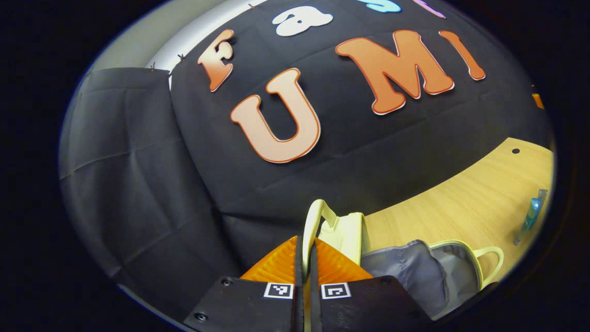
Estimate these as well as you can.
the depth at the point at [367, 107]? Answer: Roughly 49.1 cm from the viewpoint.
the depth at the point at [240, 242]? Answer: Roughly 74.3 cm from the viewpoint.
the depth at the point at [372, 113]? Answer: Roughly 49.5 cm from the viewpoint.
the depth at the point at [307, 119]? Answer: Roughly 55.5 cm from the viewpoint.
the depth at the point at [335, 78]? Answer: Roughly 48.1 cm from the viewpoint.
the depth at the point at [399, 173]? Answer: Roughly 54.5 cm from the viewpoint.
